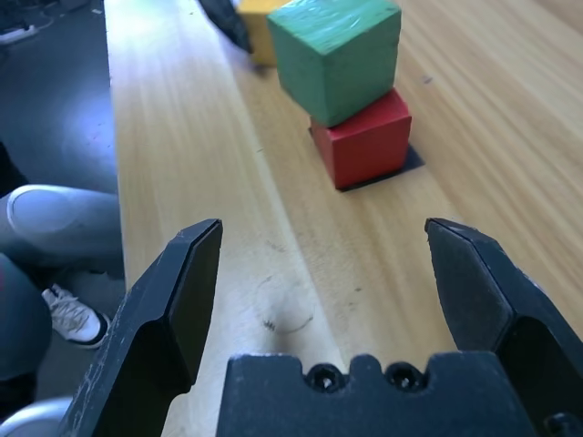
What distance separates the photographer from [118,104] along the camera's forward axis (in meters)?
0.266

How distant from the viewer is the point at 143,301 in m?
0.082

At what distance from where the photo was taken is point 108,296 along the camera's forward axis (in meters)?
1.003

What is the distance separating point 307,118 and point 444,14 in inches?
5.41

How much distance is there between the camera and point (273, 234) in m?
0.186

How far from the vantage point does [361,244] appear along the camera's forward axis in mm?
175

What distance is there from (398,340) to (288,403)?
0.106 meters

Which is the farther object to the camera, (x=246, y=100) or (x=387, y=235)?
(x=246, y=100)

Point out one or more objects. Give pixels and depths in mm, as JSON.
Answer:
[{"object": "bright red block", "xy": [369, 140], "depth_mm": 169}]

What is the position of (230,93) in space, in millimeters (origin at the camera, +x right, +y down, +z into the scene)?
(-39, -88, 252)

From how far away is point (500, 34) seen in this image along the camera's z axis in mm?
237

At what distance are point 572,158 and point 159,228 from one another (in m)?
0.220

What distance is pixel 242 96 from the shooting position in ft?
0.815

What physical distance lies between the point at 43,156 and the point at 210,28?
1330 millimetres

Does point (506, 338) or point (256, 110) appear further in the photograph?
point (256, 110)

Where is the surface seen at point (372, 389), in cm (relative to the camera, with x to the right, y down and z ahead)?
(1.4, 2.8, 5.7)

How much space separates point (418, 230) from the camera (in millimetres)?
174

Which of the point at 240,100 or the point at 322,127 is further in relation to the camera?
the point at 240,100
